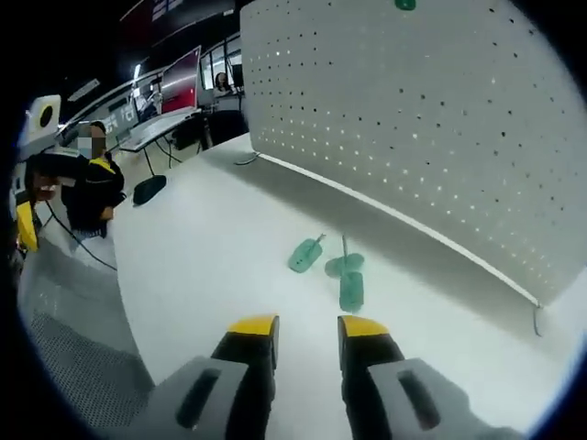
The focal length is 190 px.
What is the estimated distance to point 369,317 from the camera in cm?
17.2

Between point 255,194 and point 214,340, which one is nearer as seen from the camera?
point 214,340

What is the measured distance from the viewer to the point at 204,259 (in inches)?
8.80

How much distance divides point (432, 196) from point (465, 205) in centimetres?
4.9

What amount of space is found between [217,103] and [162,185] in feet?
9.50

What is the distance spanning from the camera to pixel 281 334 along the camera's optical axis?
16.2cm

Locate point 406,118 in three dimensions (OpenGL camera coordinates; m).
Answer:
(0.120, 0.127, -0.183)

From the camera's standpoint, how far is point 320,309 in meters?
0.18

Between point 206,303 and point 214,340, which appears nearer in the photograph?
point 214,340

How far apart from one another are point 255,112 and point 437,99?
340mm

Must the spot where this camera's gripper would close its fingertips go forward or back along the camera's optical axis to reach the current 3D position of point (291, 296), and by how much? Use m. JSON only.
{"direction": "forward", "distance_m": 0.064}

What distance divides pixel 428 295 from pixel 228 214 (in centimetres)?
29.9

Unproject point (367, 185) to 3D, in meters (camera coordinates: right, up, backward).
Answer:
(0.094, 0.060, -0.282)

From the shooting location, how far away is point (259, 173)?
371 millimetres

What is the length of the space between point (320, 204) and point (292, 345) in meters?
0.20

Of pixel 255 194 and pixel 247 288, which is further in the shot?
pixel 255 194

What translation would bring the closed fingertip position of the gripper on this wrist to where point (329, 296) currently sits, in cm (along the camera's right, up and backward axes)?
(1.4, -1.9, -6.3)

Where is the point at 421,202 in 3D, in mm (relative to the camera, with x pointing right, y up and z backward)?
(159, 32, -231)

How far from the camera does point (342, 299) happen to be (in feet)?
0.61

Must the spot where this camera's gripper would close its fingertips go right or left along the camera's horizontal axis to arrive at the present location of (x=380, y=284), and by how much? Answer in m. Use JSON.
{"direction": "right", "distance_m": 0.072}

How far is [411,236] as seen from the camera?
0.811ft

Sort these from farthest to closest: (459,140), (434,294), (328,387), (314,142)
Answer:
(314,142) > (434,294) > (459,140) > (328,387)

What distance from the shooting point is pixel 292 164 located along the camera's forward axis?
37.0cm

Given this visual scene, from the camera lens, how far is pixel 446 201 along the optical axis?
20.3 cm

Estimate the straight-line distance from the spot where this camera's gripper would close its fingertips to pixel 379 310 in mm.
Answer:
87

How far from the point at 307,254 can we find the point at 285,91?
268 mm

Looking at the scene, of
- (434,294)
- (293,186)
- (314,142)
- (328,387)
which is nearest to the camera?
(328,387)
